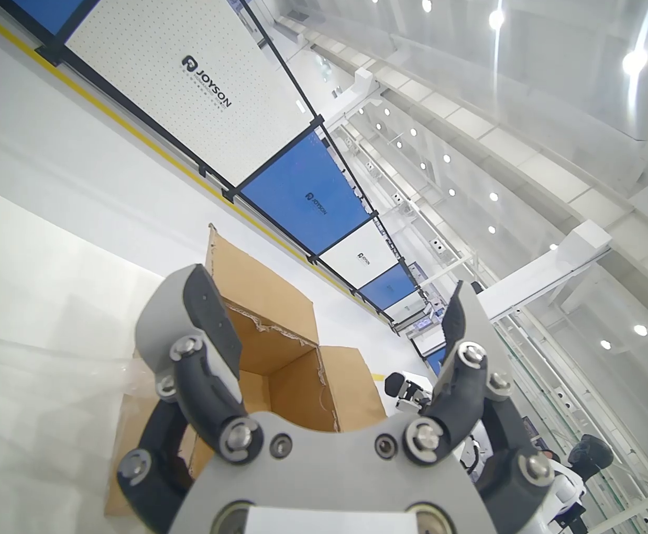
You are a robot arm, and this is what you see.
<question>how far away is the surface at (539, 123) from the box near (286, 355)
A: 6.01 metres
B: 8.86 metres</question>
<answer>B: 8.86 metres</answer>
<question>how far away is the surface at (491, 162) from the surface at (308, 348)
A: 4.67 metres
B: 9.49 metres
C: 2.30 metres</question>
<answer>B: 9.49 metres</answer>
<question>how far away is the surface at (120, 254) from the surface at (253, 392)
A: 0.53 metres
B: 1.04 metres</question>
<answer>B: 1.04 metres</answer>
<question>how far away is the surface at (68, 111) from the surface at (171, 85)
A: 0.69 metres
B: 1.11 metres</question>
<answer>A: 0.69 metres</answer>
